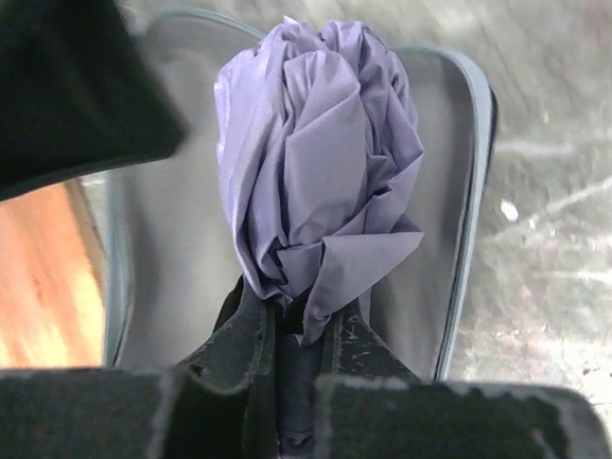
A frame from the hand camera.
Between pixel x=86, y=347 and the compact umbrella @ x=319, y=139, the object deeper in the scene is pixel x=86, y=347.
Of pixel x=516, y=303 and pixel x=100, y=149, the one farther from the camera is pixel x=516, y=303.
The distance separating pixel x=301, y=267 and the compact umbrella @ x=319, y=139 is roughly 2.9 centimetres.
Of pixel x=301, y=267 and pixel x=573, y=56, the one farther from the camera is pixel x=573, y=56.
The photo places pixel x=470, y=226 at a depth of 18.7 centimetres.
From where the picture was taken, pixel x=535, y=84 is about 17.0 centimetres away.
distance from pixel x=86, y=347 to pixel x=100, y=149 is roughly 20.8 centimetres
